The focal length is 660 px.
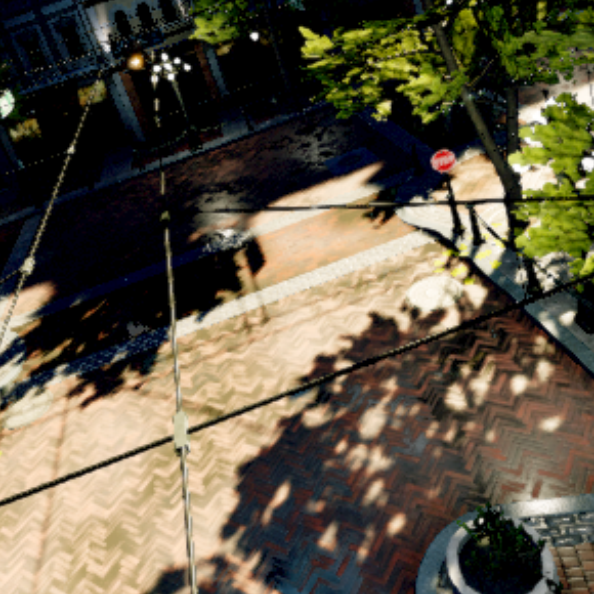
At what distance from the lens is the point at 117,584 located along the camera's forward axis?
30.9 ft

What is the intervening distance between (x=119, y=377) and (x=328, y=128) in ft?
39.8

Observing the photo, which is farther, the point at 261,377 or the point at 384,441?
the point at 261,377

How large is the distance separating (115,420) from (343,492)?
4.66 metres

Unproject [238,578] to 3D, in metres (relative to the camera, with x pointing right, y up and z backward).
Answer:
(-0.78, -3.34, -9.00)

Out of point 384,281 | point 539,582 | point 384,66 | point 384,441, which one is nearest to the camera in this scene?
point 539,582

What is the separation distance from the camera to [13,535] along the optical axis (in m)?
10.7

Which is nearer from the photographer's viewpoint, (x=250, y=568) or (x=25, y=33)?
(x=250, y=568)

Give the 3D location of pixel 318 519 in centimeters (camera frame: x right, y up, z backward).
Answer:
(23, -274, -936)

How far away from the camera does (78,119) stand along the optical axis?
27.6 metres

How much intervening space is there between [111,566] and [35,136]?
21213 millimetres

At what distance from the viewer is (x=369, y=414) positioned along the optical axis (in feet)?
34.8

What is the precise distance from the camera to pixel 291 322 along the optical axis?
43.0 ft

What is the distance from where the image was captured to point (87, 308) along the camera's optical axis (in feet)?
52.6

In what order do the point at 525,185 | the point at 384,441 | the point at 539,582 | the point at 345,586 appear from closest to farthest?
the point at 539,582 → the point at 345,586 → the point at 384,441 → the point at 525,185

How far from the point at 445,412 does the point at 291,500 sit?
2.52 m

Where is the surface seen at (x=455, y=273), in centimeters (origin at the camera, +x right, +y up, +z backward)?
(296, 56, -1287)

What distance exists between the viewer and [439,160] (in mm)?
12477

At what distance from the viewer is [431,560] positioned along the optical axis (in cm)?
832

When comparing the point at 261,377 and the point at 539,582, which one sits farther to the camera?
the point at 261,377

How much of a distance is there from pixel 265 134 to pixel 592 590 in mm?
18434

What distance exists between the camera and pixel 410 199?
15.8 meters

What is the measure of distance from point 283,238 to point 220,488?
23.6 ft
